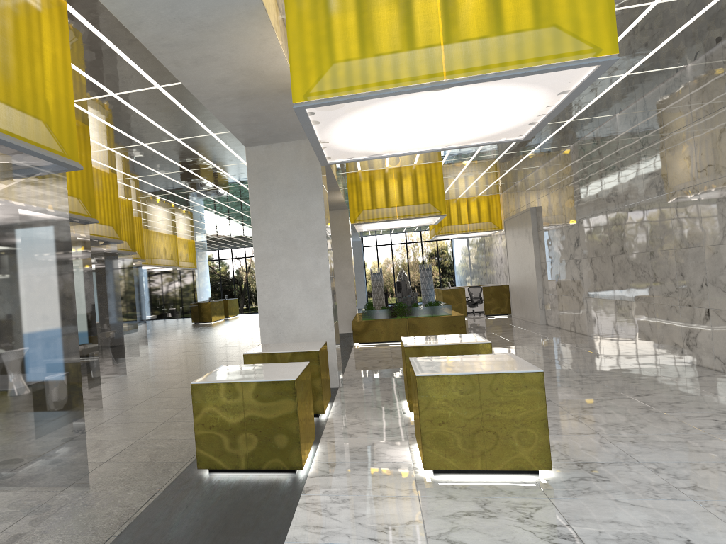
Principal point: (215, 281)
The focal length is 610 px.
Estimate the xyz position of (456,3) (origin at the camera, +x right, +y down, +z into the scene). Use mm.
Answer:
(2405, -2758, 6013)

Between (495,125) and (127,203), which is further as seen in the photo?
(127,203)

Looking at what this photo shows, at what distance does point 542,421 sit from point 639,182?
10.9 m

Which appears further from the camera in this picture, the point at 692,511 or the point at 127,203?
the point at 127,203

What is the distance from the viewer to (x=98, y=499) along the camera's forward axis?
6797mm

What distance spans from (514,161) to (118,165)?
44.6ft

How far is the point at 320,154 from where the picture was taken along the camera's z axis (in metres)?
8.83

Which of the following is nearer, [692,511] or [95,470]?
[692,511]

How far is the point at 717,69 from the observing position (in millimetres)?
10730

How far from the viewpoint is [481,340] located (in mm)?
9545

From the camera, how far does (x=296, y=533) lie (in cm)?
548

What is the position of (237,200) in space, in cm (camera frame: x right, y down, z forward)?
(89, -332, 2498)

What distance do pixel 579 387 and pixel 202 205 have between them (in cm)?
1697

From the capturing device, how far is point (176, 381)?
51.0 ft

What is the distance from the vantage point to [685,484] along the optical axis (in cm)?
594

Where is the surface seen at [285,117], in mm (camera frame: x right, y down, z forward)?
(1297, -3041, 11211)

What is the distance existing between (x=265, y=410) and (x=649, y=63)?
33.9 feet

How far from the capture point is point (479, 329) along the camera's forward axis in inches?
926

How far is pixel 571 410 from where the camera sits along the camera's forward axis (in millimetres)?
9302

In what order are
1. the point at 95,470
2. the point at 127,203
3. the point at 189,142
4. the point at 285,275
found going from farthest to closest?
the point at 127,203 → the point at 189,142 → the point at 285,275 → the point at 95,470

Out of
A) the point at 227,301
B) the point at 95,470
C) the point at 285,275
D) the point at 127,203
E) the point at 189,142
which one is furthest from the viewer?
the point at 227,301

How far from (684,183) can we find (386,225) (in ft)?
33.7

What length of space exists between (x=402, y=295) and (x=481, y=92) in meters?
18.1
